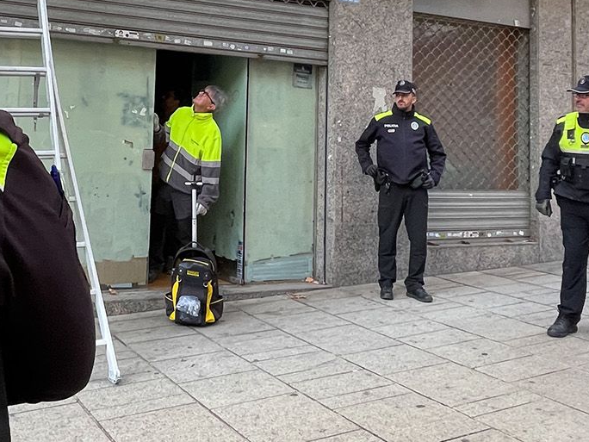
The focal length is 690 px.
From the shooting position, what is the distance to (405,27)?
758 cm

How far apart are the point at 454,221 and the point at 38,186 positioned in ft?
24.5

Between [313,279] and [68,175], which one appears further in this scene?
[313,279]

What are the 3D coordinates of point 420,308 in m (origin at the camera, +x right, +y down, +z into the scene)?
(1.04, 0.75, 6.45)

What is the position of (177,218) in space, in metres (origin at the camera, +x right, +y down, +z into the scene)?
(-1.11, -0.03, 6.27)

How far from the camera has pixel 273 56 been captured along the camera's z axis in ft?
22.1

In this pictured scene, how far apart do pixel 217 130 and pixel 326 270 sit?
190 centimetres

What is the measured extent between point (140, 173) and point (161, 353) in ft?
6.40

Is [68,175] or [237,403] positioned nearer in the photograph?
[237,403]

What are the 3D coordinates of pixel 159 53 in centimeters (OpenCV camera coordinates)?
(-168, -204, 816)

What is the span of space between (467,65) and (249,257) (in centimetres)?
372

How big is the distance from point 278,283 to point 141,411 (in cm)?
338

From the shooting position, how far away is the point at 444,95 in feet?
27.5

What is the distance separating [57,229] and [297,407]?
10.1 ft

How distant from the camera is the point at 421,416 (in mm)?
3914

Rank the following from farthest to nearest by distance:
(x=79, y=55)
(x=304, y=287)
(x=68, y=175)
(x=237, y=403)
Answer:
(x=304, y=287) → (x=79, y=55) → (x=68, y=175) → (x=237, y=403)

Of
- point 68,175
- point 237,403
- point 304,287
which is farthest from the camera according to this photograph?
point 304,287

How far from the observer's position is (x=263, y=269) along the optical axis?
692cm

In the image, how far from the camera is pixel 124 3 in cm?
580

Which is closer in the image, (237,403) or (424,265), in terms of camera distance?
(237,403)

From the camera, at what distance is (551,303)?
6775 millimetres

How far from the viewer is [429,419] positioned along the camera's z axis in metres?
3.88

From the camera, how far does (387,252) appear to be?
22.1 ft
